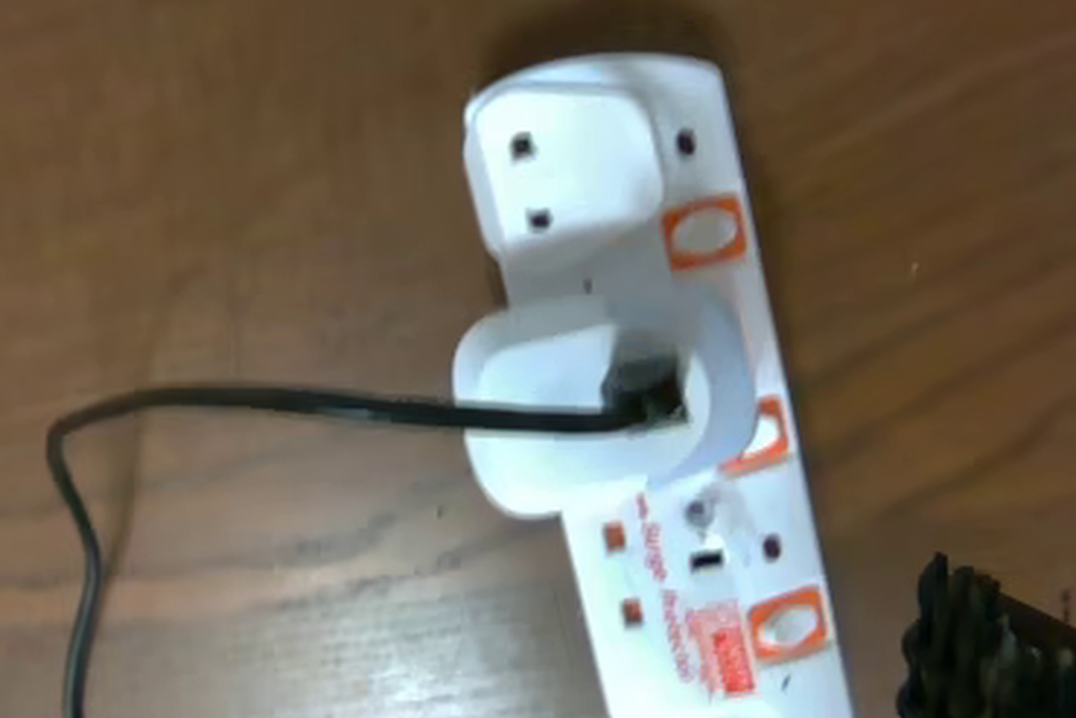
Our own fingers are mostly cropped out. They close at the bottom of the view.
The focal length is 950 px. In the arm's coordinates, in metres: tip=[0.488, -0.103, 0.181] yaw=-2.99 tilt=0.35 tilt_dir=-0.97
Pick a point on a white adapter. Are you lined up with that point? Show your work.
White adapter: at (610, 202)
Going straight down, the gripper lands at: (496, 434)
Gap right in the picture ≈ 0.027 m
Gap up in the picture ≈ 0.055 m
Picture right, in the arm's axes = (cos(yaw), sin(yaw)) = (cos(-2.99), sin(-2.99)) = (-0.989, -0.151)
Picture up, in the arm's axes = (-sin(yaw), cos(yaw)) = (0.151, -0.989)
Move = gap right × picture right + gap up × picture up = 0.027 × (-0.989, -0.151) + 0.055 × (0.151, -0.989) = (-0.018, -0.058) m
New position = tip + move = (0.488, -0.103) + (-0.018, -0.058) = (0.470, -0.161) m
Distance to move = √((-0.018)² + (-0.058)²) = 0.061 m
Lined up (within 0.02 m)? 0.061 ≥ 0.02, so no
